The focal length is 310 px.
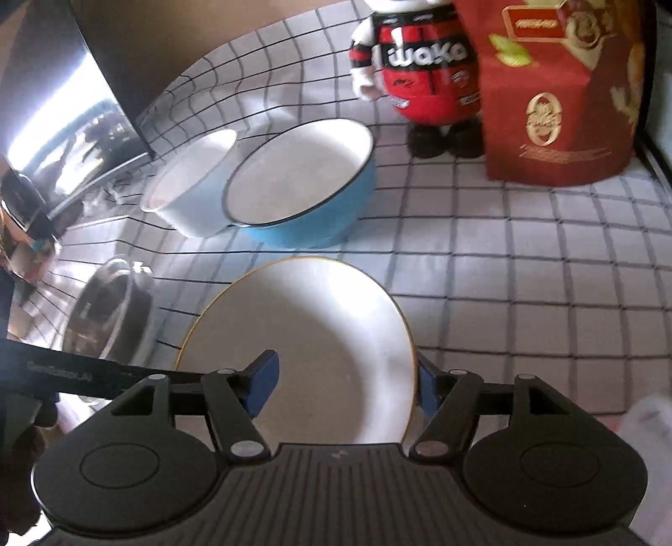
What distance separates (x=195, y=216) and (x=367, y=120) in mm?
235

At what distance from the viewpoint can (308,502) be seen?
4.2 cm

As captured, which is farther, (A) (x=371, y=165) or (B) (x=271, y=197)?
(B) (x=271, y=197)

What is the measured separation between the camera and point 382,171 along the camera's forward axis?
32.1 cm

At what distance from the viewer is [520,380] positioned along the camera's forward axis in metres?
0.079

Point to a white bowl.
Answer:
(189,184)

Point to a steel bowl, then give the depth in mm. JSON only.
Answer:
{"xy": [109, 311], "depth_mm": 332}

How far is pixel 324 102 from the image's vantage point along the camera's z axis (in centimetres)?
35.2

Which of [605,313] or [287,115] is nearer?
[605,313]

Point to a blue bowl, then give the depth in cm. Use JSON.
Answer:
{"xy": [303, 180], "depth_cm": 27.6}

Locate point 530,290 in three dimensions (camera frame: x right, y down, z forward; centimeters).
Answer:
(14.0, 0.5, 20.0)

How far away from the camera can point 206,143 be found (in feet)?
1.217

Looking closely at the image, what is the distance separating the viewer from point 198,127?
432mm

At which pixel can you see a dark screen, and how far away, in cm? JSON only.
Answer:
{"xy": [105, 104], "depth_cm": 30.4}

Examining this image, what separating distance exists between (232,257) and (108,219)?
322 mm

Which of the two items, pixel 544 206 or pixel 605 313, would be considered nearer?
pixel 605 313

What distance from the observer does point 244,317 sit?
0.179 m

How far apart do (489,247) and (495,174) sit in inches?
3.20

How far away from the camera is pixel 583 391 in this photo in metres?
0.150

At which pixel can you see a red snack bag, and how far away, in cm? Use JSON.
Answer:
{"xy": [555, 92], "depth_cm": 15.5}

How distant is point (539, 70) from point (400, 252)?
0.189 metres

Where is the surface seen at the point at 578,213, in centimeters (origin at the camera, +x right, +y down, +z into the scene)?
(21.1, -6.1, 21.2)
